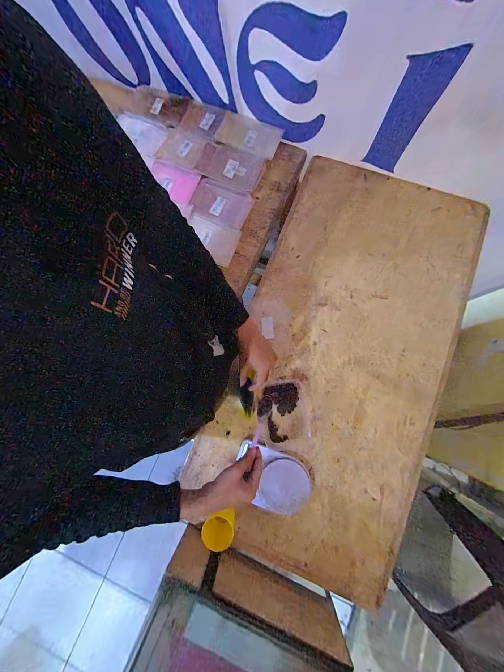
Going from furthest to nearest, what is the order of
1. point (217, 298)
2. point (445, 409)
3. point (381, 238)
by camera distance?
point (445, 409) > point (381, 238) > point (217, 298)

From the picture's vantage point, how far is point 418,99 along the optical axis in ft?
1.973

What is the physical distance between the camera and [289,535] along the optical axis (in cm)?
61.3

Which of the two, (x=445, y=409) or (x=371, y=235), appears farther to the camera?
(x=445, y=409)

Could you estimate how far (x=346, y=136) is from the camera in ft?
2.466

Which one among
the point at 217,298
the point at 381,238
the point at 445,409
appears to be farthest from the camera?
the point at 445,409

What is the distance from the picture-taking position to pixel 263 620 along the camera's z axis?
1.577 feet

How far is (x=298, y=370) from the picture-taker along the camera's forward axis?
0.679 metres

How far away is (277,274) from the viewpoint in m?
0.733

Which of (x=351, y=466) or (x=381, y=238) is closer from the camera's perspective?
(x=351, y=466)

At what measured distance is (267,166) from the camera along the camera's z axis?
78.6 centimetres

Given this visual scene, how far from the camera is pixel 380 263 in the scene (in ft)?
2.408

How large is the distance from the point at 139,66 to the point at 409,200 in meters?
0.977

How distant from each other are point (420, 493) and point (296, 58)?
5.501ft

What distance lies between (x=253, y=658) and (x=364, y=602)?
0.972 ft

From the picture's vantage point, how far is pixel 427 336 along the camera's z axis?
2.284 ft

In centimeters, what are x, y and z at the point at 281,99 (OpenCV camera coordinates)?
(8.5, -68.1, 69.4)

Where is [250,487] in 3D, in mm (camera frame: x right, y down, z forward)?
(-4, 270, 430)

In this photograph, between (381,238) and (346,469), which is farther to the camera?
(381,238)

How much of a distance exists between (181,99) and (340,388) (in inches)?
41.46

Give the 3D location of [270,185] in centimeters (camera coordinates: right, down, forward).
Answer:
(6.3, -49.6, 79.5)

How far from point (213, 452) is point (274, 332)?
370 millimetres

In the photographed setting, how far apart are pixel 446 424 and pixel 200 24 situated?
153.1 centimetres
